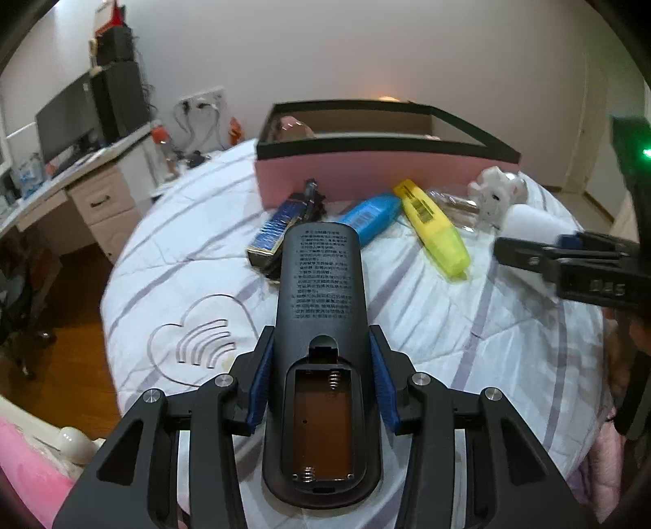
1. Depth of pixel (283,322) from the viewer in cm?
9.7 centimeters.
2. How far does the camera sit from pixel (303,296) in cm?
10.2 centimeters.
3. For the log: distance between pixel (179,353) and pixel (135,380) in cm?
3.4 centimeters.
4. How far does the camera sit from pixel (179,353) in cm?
11.5 centimeters.
